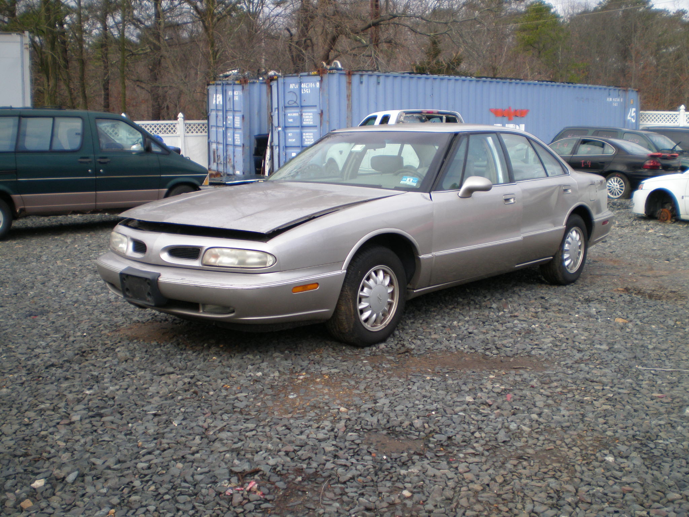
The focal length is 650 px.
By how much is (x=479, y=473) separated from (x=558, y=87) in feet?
59.7

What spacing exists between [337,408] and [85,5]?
25964mm

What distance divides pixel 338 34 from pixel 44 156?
50.4 feet

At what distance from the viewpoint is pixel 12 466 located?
2.79 meters

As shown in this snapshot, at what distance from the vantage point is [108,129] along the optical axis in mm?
9633

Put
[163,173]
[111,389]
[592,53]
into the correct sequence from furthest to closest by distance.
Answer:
[592,53] → [163,173] → [111,389]

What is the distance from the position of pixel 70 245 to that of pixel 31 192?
105cm

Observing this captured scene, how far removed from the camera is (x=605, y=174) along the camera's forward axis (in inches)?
555

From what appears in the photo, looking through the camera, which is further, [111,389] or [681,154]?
[681,154]

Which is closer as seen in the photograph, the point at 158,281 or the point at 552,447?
the point at 552,447

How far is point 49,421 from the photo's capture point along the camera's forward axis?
10.6 ft

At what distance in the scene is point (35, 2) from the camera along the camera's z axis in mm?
23781

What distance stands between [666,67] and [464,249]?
4197 cm

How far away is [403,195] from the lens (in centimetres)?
466

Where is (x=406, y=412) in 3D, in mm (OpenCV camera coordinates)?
(324, 806, 3387)

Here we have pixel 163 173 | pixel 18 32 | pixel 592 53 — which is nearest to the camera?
pixel 163 173

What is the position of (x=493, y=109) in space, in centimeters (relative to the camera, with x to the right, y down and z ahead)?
(395, -396, 1723)

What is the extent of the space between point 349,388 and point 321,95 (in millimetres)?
11390

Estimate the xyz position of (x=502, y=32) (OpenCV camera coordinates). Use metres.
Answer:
(9.02, -12.95, 37.09)

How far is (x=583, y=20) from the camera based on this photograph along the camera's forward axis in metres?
45.2

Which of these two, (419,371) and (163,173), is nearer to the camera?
(419,371)

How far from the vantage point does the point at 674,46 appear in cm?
4059

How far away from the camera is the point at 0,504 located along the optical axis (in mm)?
2521
